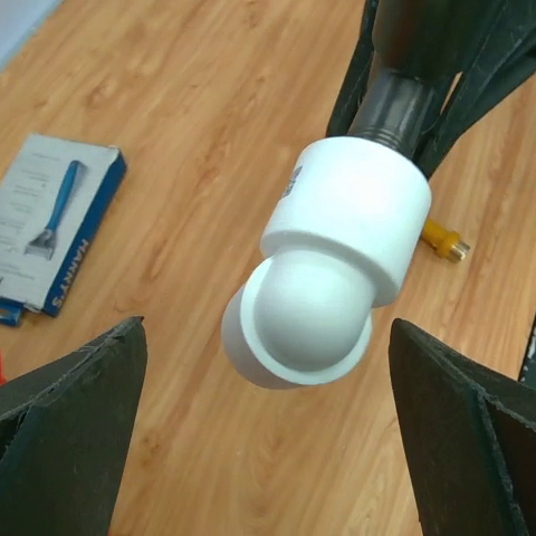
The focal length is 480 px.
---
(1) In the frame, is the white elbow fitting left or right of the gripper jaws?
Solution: right
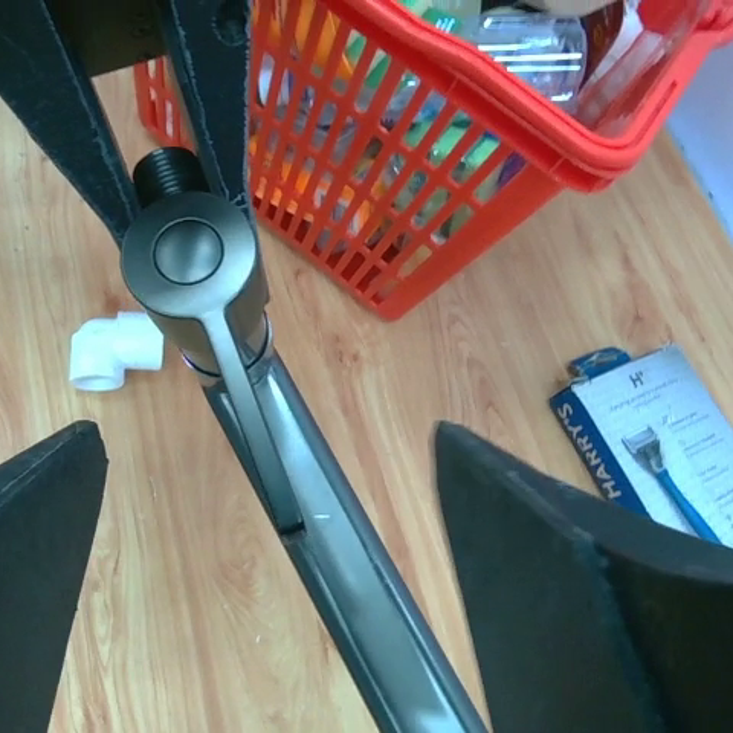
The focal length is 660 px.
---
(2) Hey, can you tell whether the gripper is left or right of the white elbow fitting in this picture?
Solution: right
